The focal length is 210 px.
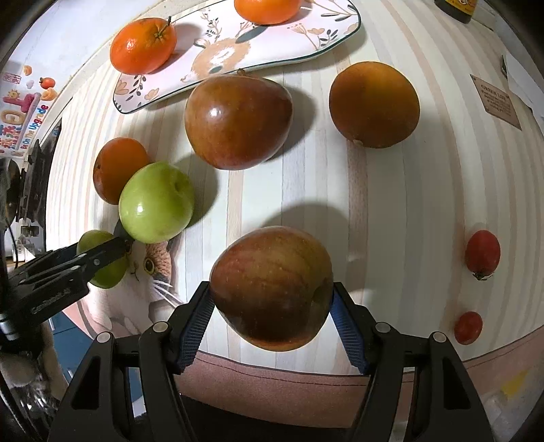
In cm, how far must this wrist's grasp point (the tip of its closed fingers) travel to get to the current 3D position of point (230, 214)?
6.0

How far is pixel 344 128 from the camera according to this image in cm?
10.6

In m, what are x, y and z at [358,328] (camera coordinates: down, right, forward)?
(0.037, 0.034, 0.070)

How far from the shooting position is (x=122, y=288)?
183mm

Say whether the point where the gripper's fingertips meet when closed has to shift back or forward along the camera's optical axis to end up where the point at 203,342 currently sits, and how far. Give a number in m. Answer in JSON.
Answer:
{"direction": "forward", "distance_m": 0.027}

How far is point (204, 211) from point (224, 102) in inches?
3.40

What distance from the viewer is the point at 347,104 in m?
0.090

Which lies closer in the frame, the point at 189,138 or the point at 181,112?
the point at 189,138

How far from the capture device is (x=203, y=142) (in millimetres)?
102

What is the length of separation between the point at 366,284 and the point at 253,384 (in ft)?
0.411

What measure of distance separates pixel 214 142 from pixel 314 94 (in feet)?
0.294

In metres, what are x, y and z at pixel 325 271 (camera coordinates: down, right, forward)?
(0.018, 0.025, 0.092)

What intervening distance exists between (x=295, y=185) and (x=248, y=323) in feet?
0.300

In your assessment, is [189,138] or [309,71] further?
[309,71]

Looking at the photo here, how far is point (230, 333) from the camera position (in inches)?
5.88

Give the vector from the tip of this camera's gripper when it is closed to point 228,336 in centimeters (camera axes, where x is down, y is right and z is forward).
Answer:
(4.7, -3.4, 2.1)

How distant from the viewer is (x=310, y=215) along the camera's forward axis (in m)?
0.134

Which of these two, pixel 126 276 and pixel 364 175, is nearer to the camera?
pixel 364 175

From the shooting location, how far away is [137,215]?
113 mm

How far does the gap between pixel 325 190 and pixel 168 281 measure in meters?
0.146

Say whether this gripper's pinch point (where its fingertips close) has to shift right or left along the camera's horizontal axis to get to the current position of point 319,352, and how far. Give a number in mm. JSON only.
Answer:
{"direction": "right", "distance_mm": 34}

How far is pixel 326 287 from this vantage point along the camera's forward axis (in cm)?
9.1

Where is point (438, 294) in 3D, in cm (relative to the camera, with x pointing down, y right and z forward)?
(4.5, 12.0, 11.0)

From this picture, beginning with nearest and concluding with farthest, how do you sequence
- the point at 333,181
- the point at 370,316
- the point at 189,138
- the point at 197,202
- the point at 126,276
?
1. the point at 370,316
2. the point at 189,138
3. the point at 333,181
4. the point at 197,202
5. the point at 126,276

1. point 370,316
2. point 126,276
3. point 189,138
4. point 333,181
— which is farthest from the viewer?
point 126,276

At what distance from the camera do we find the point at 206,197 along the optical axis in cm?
15.3

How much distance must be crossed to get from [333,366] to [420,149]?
0.170 metres
